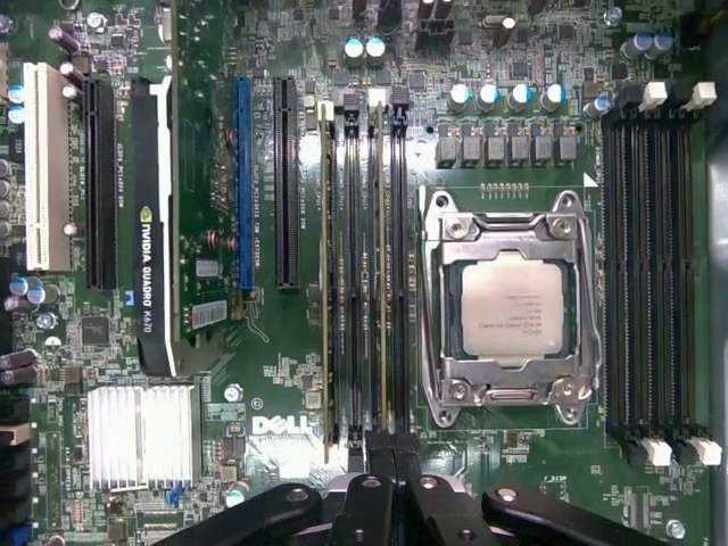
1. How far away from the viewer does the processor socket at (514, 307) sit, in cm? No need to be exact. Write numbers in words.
nineteen centimetres
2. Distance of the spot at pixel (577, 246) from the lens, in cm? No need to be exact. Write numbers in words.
nineteen centimetres
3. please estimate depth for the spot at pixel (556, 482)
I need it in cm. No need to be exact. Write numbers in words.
twenty centimetres
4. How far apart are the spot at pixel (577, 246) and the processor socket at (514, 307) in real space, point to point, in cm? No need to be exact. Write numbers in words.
four centimetres
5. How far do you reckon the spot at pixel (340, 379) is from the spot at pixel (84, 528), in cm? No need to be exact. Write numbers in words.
thirteen centimetres
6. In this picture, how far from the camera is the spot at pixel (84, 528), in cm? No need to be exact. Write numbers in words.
twenty centimetres
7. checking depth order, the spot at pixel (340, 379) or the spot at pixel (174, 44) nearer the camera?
the spot at pixel (174, 44)
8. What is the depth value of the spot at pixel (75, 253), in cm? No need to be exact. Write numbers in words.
twenty centimetres
